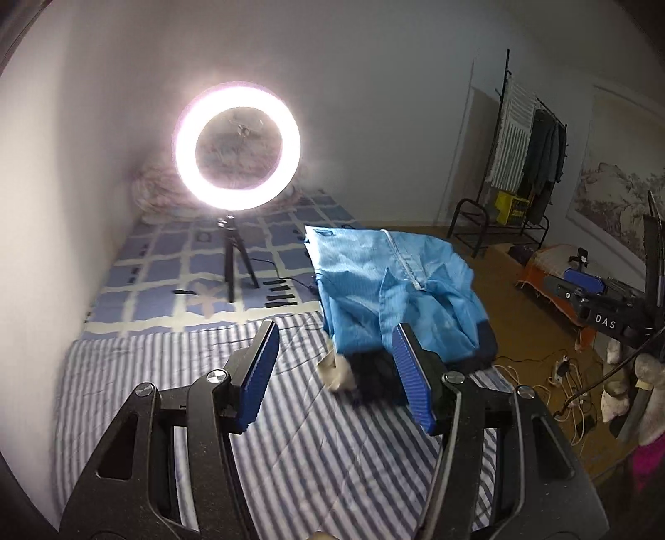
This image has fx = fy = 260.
Q1. Please report the distance between the lens and the tripod at (230, 266). (in cm) Reply in plain English.
A1. The tripod at (230, 266) sits about 58.1 centimetres away.

Q2. What distance separates the dark garment at (374, 381) from the camera, in cm? Reply in plain English.
A2. Around 32.9 centimetres.

Q3. From where this photo was taken, how far away is the light blue garment at (395, 283), in cm? Reply in plain English.
A3. Estimated at 41.3 centimetres.

